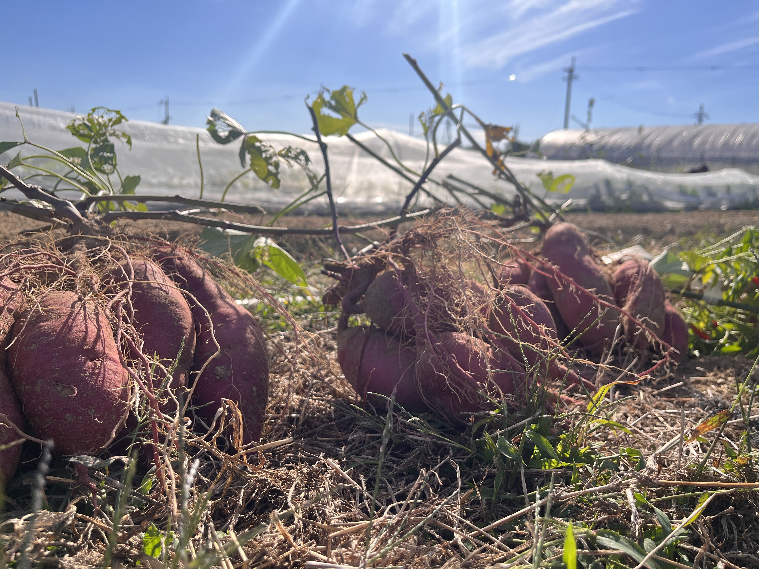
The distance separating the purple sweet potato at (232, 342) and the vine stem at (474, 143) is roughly 0.46m.
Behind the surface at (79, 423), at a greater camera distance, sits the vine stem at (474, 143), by 0.40m.
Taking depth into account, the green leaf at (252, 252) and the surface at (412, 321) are 0.22m apart.
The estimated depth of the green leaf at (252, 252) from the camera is 0.59m.
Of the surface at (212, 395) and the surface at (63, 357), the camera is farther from the surface at (212, 395).
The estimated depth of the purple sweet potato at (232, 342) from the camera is 0.43m.
